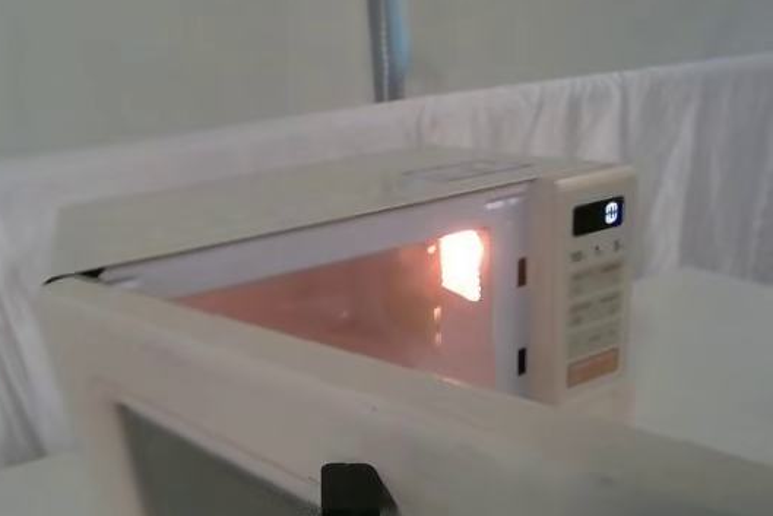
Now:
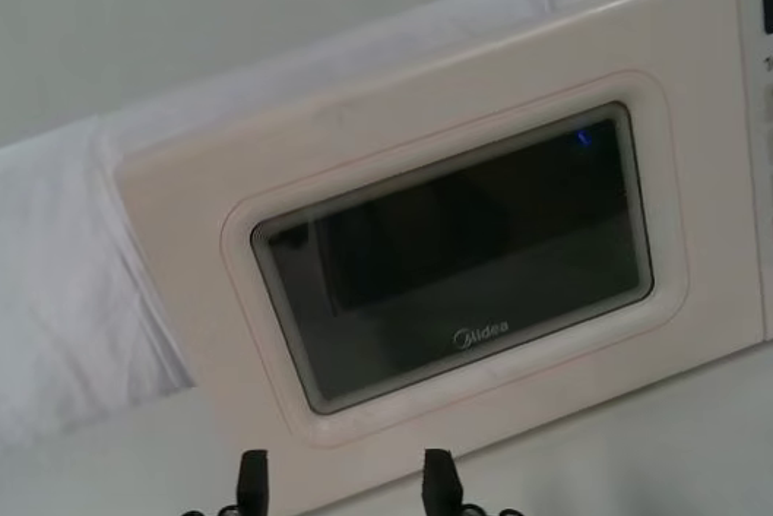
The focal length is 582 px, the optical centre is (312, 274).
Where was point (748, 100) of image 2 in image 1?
[558, 281]
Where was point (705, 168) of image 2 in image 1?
[526, 328]
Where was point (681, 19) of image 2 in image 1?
[521, 219]
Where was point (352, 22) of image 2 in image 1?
[240, 101]
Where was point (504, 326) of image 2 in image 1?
hidden
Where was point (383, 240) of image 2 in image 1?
hidden
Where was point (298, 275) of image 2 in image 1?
hidden
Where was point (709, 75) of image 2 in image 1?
[535, 261]
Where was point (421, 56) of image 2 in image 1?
[329, 218]
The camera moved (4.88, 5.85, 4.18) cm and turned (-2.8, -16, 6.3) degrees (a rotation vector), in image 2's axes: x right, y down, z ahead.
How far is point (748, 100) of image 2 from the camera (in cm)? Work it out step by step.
Same point in image 1: (558, 281)
Lens distortion: small
With the camera's turn undone = (558, 281) rotated by (2.8, 16, -6.3) degrees = (780, 209)
Parallax in y = 209 - 100 = 109 px
Pixels from centre = 209 - 274 = -65 px
Depth = (focal length * move down - pixels from centre * move ahead) / parallax = (582 * 5.85 - (-65) * 4.18) / 109 = (3404.7 - (-271.7)) / 109 = 3676.4 / 109 = 33.7 cm
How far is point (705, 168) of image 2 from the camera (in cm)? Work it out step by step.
Same point in image 1: (526, 328)
Lens distortion: small
With the camera's turn undone = (526, 328) rotated by (2.8, 16, -6.3) degrees = (741, 268)
Parallax in y = 268 - 168 = 100 px
Pixels from centre = 268 - 274 = -6 px
Depth = (focal length * move down - pixels from centre * move ahead) / parallax = (582 * 5.85 - (-6) * 4.18) / 100 = (3404.7 - (-25.08)) / 100 = 3429.78 / 100 = 34.3 cm
